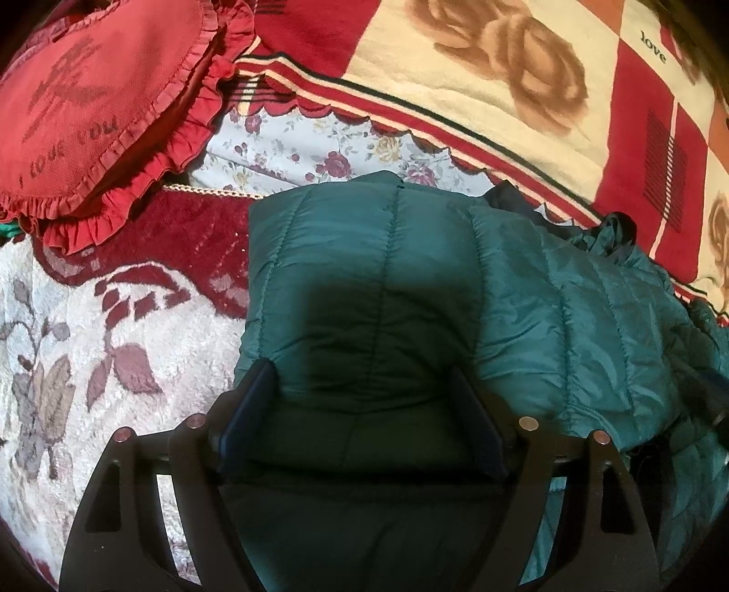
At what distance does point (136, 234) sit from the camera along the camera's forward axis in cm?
20.4

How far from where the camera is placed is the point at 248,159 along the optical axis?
23.1 cm

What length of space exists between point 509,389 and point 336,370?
0.072 meters

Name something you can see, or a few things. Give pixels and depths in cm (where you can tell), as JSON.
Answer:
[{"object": "dark green quilted puffer jacket", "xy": [410, 283], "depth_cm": 11.4}, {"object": "floral sheet", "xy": [319, 150], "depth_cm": 22.3}, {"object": "red frilled heart cushion", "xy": [100, 105]}]

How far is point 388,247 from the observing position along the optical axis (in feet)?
0.400

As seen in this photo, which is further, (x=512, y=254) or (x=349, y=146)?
(x=349, y=146)

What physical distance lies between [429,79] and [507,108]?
75mm

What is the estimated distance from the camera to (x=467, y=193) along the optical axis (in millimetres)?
222

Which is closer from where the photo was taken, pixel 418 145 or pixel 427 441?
pixel 427 441

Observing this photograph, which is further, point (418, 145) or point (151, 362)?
point (418, 145)

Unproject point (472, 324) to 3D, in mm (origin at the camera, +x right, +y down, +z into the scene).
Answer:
(47, 11, 112)

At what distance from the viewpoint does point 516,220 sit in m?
0.150

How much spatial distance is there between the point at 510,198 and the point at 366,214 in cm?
14.8

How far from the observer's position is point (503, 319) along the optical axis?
0.367 ft

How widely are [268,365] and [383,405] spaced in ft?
0.153

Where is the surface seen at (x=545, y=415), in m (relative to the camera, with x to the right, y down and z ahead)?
(0.078, 0.049, 0.093)

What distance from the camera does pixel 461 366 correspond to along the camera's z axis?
4.01 inches

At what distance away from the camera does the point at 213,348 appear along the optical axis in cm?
14.2
